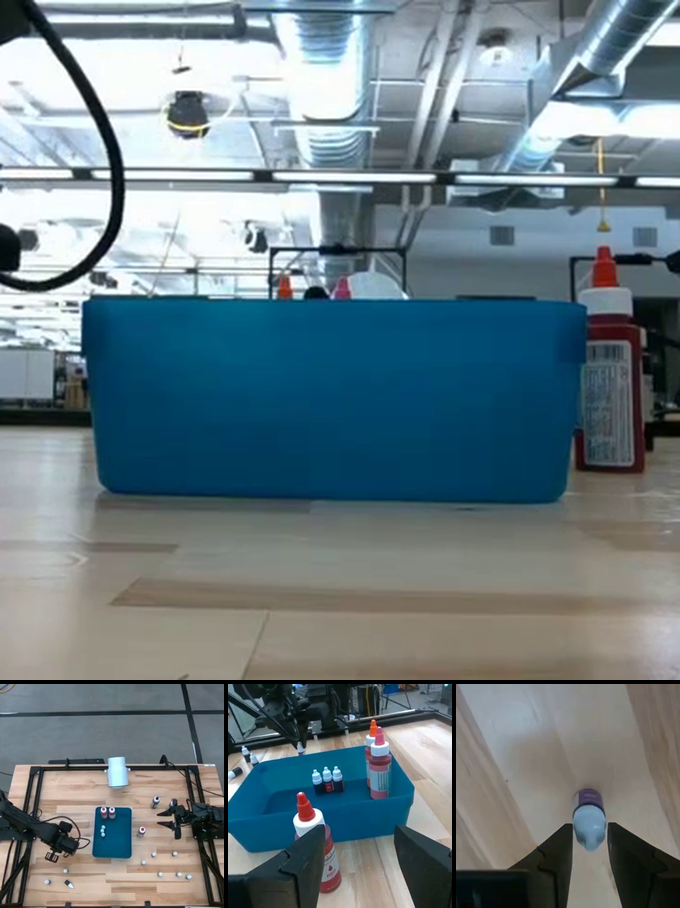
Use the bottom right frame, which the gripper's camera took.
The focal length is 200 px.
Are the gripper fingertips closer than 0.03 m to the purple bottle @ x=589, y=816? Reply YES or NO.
YES
